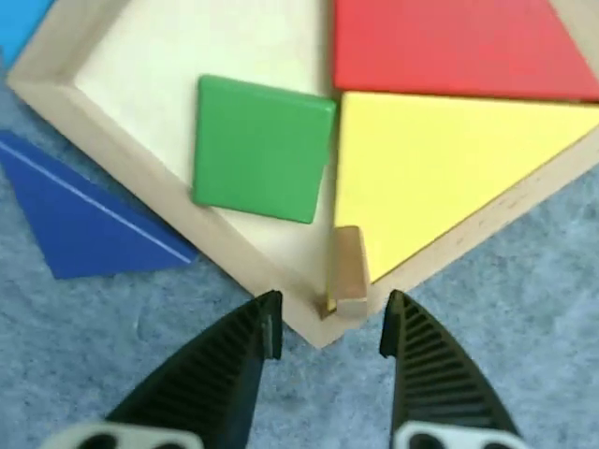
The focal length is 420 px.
Split the photo with one vertical cut so the red triangle near 506,49 and the green square near 263,144 land in different parts: is the red triangle near 506,49 in the left or right part?
Answer:
right
Were the photo printed and hung upside down on a wall, which of the red triangle near 506,49 or the yellow triangle near 425,161 would be seen nearer the ceiling?
Answer:
the yellow triangle
Would a gripper nudging the yellow triangle near 425,161 straight to the image's closest side edge push it left or right?
Answer:
right
When passing the green square near 263,144 over to the yellow triangle near 425,161, does the object travel rightward in the photo?
Answer:
yes
